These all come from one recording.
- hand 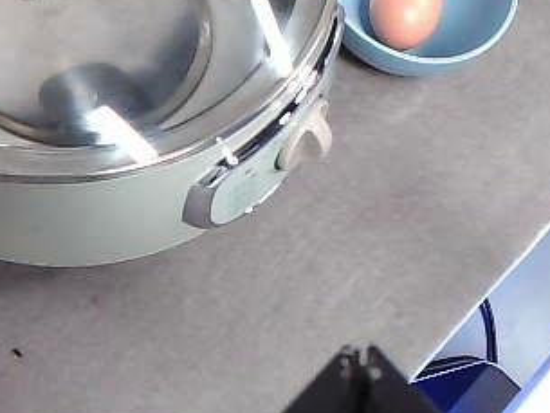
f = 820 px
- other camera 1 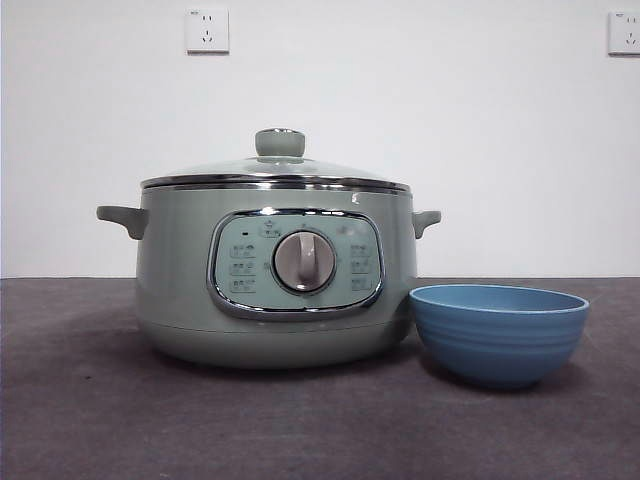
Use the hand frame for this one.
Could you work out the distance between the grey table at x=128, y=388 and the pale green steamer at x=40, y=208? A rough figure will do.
13 centimeters
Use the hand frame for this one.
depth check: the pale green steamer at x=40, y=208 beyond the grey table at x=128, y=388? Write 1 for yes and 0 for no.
0
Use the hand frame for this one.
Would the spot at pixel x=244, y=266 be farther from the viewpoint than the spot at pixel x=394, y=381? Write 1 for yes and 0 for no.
1
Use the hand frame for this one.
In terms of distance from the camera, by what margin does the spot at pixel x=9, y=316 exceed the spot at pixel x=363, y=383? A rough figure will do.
31 centimeters
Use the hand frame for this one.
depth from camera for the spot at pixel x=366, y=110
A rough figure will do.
49 centimeters
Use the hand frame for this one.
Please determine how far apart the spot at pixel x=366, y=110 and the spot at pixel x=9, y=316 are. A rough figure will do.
23 centimeters
